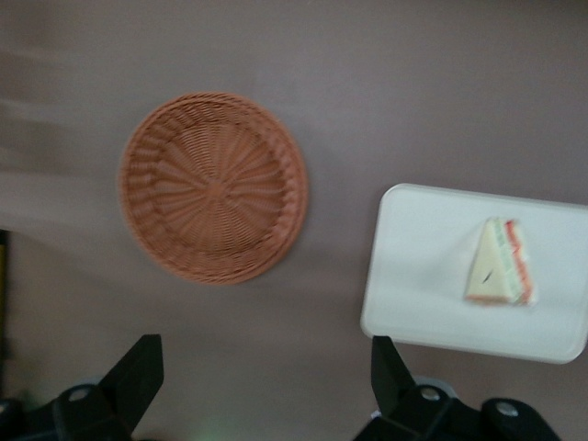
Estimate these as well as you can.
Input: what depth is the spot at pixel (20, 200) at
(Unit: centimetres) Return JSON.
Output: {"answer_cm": 61.7}
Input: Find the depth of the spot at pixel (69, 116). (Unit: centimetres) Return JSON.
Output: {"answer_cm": 58.9}
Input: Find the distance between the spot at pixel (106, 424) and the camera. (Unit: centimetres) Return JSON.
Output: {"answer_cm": 8.6}
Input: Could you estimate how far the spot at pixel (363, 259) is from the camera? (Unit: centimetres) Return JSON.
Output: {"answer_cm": 60.2}
